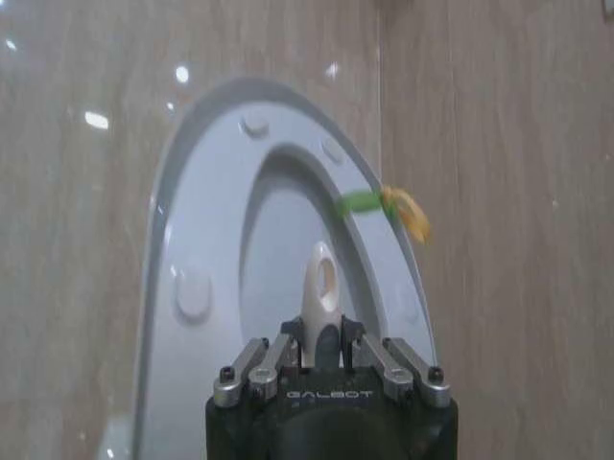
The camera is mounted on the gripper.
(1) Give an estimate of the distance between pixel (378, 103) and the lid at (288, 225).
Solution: Roughly 691mm
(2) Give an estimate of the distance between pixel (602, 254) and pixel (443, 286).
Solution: Roughly 309mm
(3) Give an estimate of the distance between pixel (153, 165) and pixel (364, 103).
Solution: Roughly 638mm
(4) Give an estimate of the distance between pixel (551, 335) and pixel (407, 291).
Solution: Roughly 345mm
